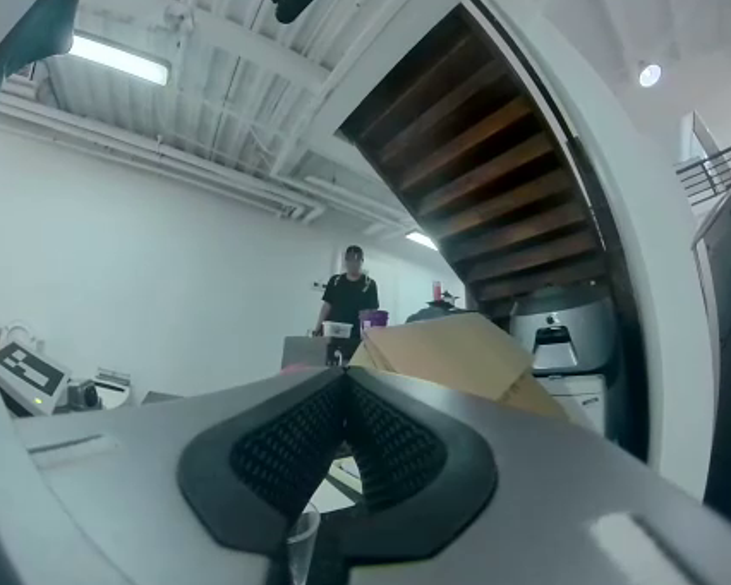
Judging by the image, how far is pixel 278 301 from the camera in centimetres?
264.4

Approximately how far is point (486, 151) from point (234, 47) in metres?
1.784

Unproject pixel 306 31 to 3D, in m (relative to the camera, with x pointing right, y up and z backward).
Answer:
(-0.357, 1.612, -1.094)

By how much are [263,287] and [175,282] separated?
2.807 ft

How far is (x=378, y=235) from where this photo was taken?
3467mm

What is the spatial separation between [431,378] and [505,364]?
0.950ft

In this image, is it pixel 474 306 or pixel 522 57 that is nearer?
pixel 522 57

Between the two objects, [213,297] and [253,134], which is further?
[213,297]

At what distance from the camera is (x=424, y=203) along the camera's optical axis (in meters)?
2.064

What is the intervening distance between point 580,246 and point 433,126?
140.2 centimetres

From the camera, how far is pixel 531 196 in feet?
5.075

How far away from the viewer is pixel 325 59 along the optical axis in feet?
4.237

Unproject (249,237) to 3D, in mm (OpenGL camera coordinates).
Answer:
(-1221, 554, -2521)

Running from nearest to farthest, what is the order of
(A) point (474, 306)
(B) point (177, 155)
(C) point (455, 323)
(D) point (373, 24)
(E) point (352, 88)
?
(C) point (455, 323) < (D) point (373, 24) < (E) point (352, 88) < (B) point (177, 155) < (A) point (474, 306)

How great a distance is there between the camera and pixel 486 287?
241.6cm

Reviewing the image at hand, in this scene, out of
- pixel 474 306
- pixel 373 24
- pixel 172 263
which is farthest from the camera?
pixel 474 306

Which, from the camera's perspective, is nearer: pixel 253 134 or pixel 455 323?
pixel 455 323

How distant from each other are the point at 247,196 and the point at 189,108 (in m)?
1.047

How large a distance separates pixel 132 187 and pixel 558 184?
3.568 m

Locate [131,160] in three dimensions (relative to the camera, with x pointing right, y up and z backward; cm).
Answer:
(-224.9, 117.2, -170.8)

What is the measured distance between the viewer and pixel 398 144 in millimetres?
1722

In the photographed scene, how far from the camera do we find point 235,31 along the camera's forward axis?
0.954 meters

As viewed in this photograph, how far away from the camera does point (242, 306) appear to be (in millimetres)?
2414
